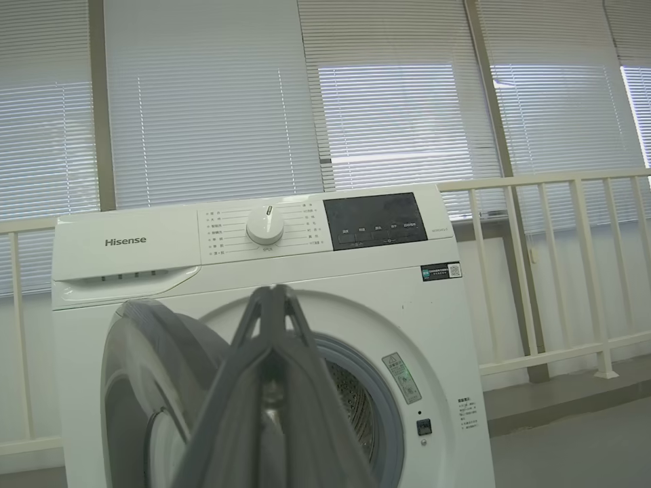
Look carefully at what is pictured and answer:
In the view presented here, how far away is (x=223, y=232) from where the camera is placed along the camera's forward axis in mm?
440

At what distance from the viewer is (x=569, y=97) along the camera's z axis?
1.468 m

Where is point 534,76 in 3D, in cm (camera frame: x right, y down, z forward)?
(84.3, -68.0, 144.3)

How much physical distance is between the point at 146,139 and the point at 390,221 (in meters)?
0.983

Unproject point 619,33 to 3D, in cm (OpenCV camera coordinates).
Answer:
(130.2, -93.3, 156.1)

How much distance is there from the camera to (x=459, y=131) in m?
1.376

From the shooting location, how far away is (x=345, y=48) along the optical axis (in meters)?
1.302

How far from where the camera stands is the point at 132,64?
110.0 centimetres

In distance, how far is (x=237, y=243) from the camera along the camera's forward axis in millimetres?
442

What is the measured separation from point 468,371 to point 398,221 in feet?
0.773

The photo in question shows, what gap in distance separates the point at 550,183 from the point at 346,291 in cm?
113.2

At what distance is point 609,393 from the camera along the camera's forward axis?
130.4cm

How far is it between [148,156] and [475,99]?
1269mm

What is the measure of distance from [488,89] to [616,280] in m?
0.885

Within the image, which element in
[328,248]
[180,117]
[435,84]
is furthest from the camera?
[435,84]

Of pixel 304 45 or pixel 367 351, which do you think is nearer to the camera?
pixel 367 351

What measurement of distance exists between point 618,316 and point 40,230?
205.8cm

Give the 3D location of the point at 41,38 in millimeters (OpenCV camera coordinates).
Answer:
(-989, -724, 1017)

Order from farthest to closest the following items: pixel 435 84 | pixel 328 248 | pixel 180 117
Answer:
pixel 435 84 → pixel 180 117 → pixel 328 248

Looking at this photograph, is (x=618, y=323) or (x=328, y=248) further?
(x=618, y=323)

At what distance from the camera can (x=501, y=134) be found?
1.390 m

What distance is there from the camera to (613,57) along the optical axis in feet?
5.069

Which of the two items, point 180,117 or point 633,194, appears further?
point 633,194
